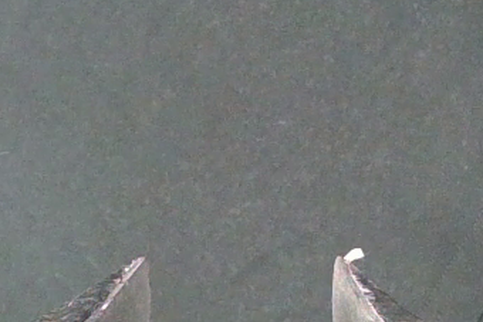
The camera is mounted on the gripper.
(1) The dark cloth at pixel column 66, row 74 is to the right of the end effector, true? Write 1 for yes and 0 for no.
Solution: 0
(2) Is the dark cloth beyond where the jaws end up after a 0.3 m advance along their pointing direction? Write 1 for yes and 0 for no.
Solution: 0
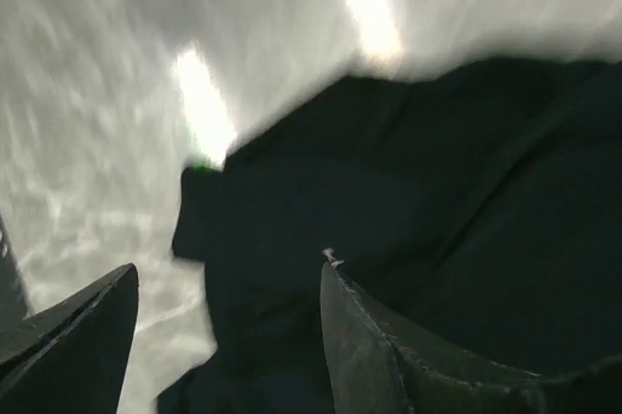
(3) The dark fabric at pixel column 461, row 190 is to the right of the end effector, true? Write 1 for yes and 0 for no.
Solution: 1
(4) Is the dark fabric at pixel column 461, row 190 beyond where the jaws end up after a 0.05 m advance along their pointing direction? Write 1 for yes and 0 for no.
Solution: 1
